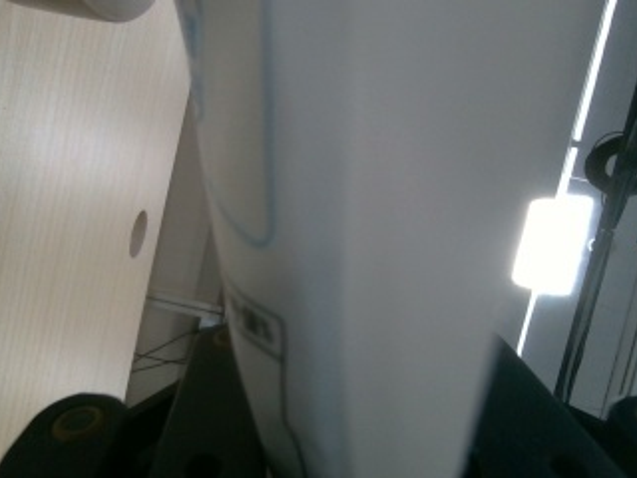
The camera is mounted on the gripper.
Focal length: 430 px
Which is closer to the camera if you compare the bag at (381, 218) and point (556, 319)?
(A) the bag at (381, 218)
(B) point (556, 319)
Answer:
(A) the bag at (381, 218)
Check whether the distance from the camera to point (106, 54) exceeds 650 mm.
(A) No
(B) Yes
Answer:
(A) No
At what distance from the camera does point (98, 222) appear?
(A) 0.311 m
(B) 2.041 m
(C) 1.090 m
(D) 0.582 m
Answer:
(A) 0.311 m
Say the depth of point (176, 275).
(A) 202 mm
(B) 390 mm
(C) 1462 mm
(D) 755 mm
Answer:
(C) 1462 mm
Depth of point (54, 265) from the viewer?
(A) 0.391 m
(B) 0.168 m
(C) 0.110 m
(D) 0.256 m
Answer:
(D) 0.256 m
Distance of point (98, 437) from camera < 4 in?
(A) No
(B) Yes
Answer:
(B) Yes
